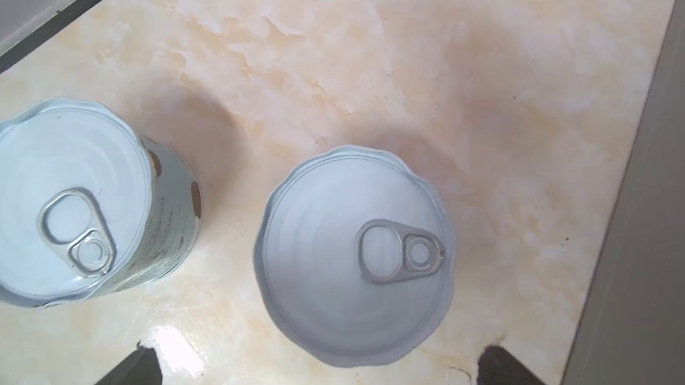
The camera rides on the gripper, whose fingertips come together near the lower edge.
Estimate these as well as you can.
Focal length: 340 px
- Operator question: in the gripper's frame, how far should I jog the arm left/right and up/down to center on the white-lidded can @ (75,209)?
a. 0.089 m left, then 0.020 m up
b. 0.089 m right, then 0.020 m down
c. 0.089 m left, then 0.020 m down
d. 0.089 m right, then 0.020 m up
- a
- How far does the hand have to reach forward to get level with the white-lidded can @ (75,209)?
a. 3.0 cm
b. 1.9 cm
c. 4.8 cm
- c
